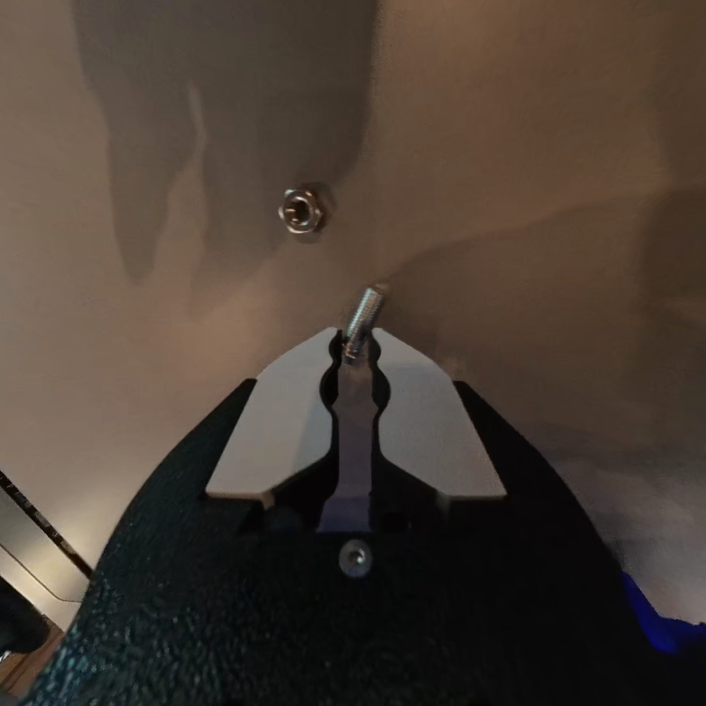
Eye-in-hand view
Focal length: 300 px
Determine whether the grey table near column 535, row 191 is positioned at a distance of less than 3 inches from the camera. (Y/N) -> N.
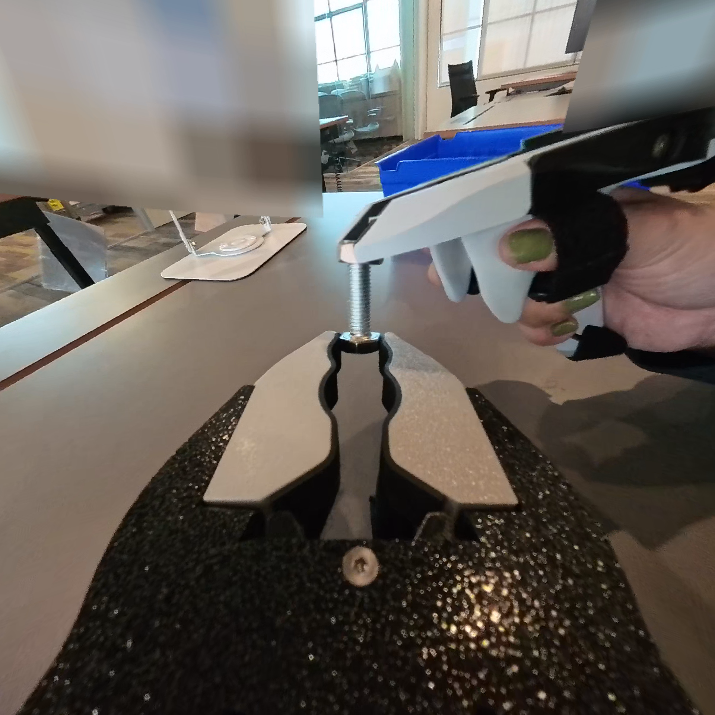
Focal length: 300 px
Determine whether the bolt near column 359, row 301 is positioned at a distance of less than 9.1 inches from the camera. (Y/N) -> Y.
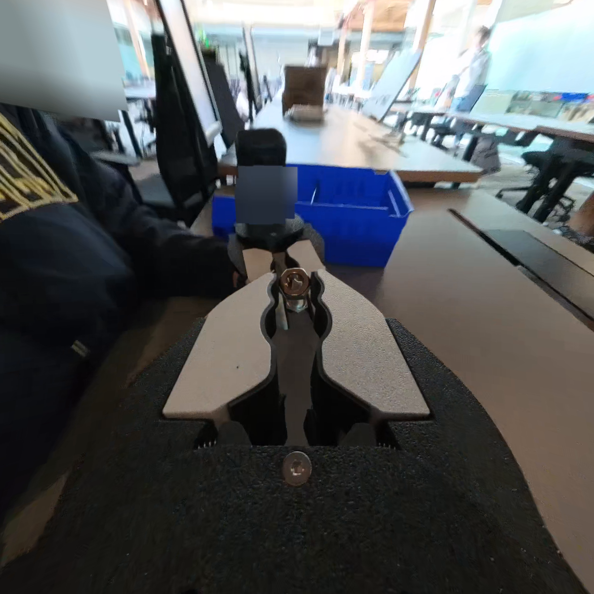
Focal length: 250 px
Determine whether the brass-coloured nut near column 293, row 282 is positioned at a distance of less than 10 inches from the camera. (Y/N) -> Y.
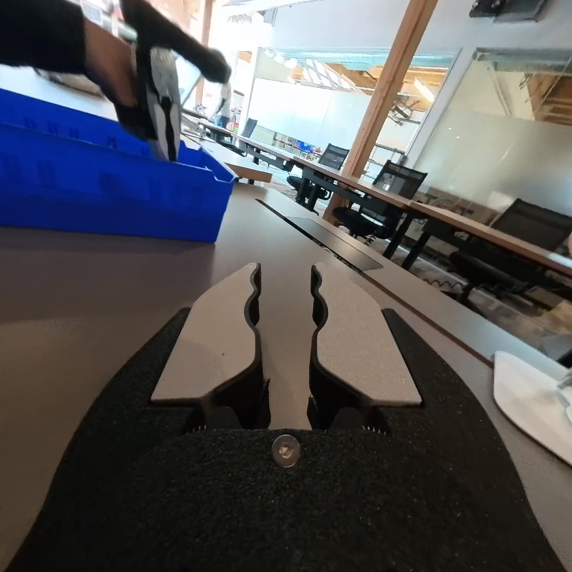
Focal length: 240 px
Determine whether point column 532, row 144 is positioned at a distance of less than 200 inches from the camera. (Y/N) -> Y.
